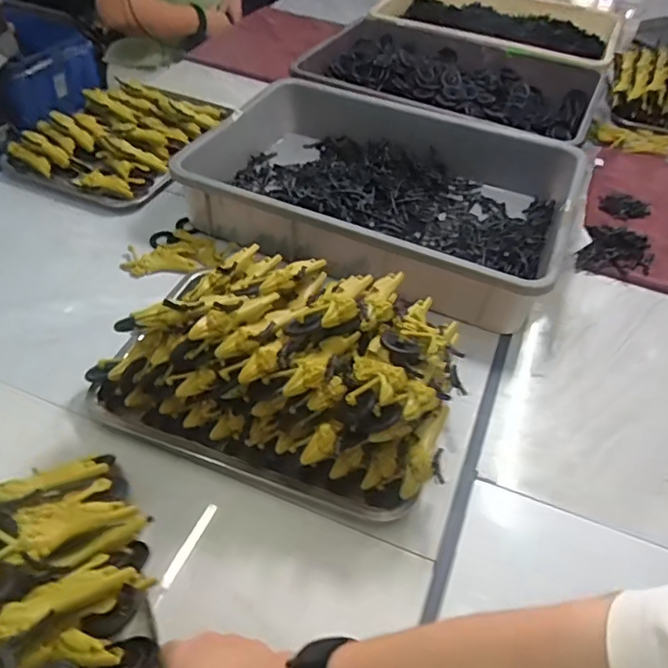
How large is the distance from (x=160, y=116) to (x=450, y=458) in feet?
2.406

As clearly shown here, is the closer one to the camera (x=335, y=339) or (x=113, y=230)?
(x=335, y=339)

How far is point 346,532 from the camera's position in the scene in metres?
0.530

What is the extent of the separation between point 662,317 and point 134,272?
27.42 inches

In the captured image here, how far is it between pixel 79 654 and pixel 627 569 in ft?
1.558

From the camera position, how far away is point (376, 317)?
55.6cm

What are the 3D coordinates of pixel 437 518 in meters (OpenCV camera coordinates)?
(0.099, 0.176, 0.548)

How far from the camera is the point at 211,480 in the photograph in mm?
548

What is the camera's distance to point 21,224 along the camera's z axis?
0.800 m

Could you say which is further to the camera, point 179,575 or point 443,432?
point 443,432

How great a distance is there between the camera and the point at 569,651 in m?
0.255

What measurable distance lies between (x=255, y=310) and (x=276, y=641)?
0.942ft

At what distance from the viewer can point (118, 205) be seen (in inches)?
32.50

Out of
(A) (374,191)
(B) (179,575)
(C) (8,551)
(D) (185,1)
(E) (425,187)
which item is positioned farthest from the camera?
(D) (185,1)

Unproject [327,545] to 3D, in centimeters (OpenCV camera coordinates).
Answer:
(-0.6, 19.3, 52.5)

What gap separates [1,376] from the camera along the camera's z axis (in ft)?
2.061

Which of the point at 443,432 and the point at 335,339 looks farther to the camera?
the point at 443,432

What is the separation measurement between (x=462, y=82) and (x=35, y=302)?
776mm

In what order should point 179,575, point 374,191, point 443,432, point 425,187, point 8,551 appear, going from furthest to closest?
point 425,187 → point 374,191 → point 443,432 → point 179,575 → point 8,551

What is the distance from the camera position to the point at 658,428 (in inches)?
25.07

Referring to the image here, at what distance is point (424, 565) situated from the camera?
0.515 meters

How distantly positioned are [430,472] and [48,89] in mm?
2262

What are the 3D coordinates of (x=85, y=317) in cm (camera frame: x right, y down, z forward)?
(-30.2, -2.1, 70.0)
